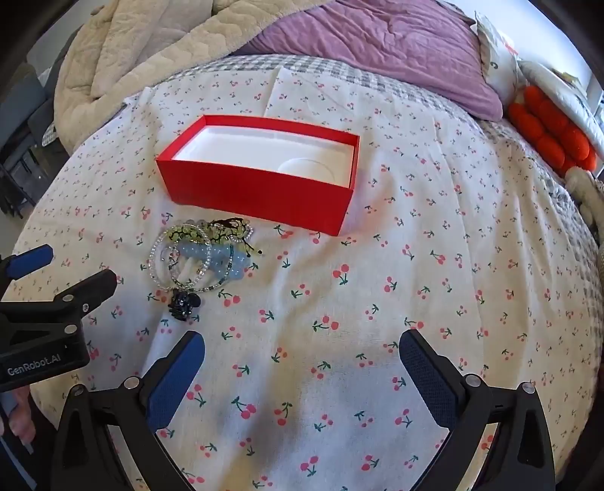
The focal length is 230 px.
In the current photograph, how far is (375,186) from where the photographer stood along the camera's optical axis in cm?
24.0

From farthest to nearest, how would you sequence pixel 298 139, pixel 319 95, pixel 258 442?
1. pixel 319 95
2. pixel 298 139
3. pixel 258 442

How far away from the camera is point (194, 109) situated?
0.981 feet

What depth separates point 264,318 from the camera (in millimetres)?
169

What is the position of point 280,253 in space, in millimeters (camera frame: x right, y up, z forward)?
(-19, 10, 194)

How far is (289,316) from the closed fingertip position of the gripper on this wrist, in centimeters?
4.3

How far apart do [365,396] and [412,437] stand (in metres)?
0.057

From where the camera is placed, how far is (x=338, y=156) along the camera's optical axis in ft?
0.688

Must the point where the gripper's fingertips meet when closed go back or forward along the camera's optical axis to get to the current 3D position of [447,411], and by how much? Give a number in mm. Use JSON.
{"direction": "back", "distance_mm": 71}

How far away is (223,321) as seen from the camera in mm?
167

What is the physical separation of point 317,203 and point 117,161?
1.064 feet

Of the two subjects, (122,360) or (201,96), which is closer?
(122,360)

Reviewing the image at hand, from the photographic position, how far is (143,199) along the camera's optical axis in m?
0.207

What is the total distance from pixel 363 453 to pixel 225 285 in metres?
0.169

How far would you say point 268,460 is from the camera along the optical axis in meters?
0.117

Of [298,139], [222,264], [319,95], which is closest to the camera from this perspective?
[222,264]

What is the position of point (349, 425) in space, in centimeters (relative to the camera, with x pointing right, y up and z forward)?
(3.3, -11.1, 13.2)

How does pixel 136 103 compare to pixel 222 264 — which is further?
pixel 136 103

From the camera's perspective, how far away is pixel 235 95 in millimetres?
309

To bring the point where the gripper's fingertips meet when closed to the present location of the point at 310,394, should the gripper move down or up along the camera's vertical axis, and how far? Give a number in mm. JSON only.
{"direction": "down", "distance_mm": 51}

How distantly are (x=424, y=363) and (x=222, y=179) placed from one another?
18.7cm

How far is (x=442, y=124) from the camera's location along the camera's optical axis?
0.300 metres

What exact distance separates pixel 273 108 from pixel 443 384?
0.384 meters

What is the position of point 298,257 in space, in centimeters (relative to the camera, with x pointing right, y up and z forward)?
(-0.4, 0.7, 19.3)

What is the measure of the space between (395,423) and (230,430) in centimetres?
11.8

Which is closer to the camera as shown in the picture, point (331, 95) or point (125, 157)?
point (125, 157)

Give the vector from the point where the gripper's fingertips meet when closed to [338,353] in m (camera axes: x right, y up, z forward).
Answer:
(0.024, -0.026, 0.028)
